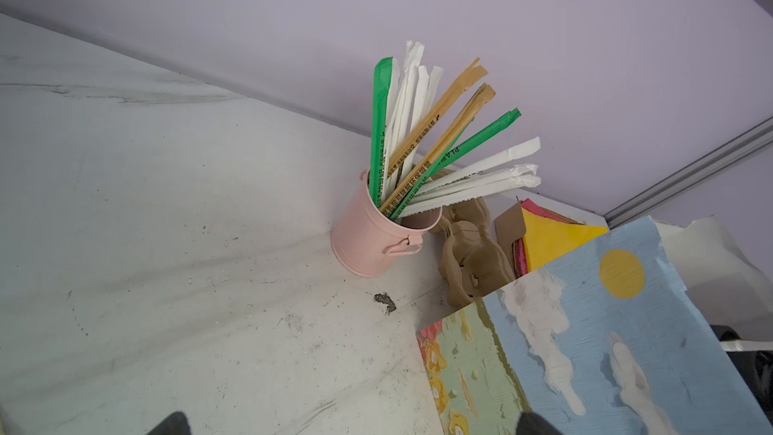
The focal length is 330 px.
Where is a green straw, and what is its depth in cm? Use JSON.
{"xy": [383, 67], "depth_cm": 24.9}
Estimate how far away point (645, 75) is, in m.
0.494
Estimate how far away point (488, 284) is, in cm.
46.8
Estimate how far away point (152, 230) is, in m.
0.345
